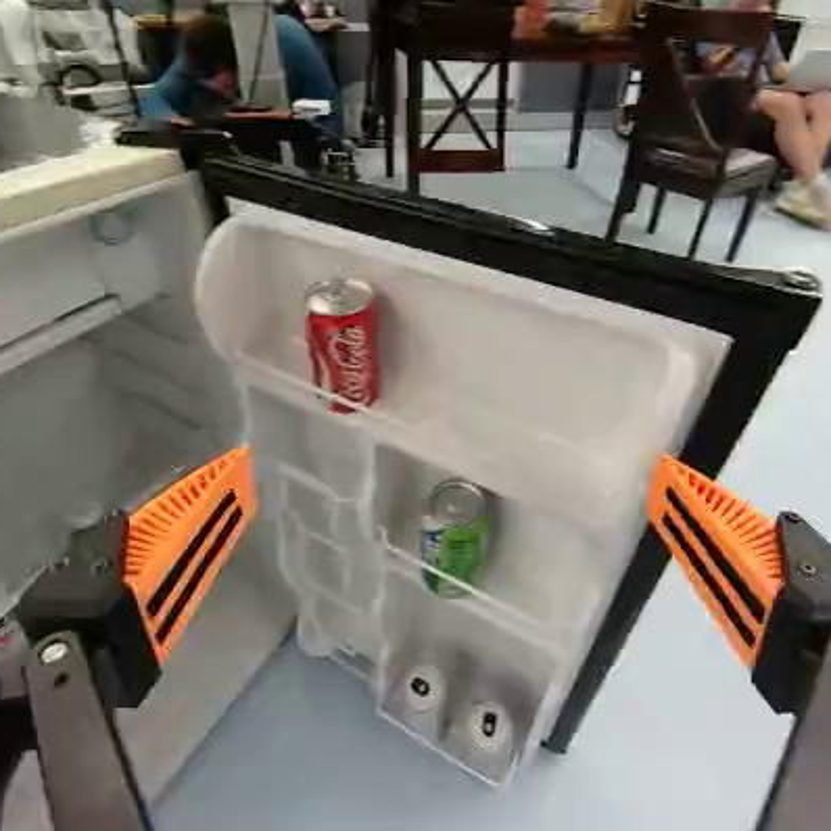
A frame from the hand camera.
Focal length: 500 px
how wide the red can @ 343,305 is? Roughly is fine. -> 5 cm.
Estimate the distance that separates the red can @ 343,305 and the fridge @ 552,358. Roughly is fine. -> 16 cm.
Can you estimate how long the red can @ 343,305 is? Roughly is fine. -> 10 cm.
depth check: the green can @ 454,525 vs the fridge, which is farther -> The green can.
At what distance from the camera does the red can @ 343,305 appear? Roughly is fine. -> 38 cm.
